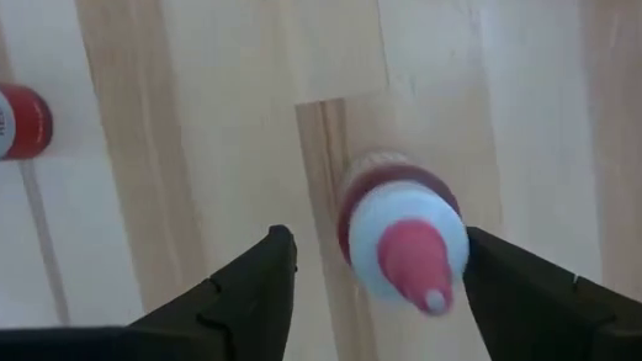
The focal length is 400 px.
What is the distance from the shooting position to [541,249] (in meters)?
0.184

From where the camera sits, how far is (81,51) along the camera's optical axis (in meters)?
0.187

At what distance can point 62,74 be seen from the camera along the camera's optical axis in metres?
0.189

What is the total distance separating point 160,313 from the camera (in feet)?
0.210

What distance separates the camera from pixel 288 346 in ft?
0.657

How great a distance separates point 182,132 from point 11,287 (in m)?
0.119

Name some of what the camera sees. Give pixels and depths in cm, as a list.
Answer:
- pink-capped bottle [399, 238]: 8.3 cm

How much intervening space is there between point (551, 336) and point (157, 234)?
176mm

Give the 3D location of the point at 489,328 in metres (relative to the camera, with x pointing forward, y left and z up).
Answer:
(0.088, -0.038, -0.033)

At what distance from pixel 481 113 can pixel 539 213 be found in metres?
0.055

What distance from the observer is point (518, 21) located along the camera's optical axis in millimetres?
171

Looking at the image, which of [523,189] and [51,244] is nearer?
[523,189]

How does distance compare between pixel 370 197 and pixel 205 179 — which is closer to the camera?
pixel 370 197

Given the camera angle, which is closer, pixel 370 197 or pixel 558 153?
pixel 370 197

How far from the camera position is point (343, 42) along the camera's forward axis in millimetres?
178

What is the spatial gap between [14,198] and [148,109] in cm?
8.1

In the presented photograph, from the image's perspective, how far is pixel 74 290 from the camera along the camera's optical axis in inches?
8.02

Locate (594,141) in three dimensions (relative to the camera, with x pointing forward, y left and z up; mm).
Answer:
(176, -125, 18)
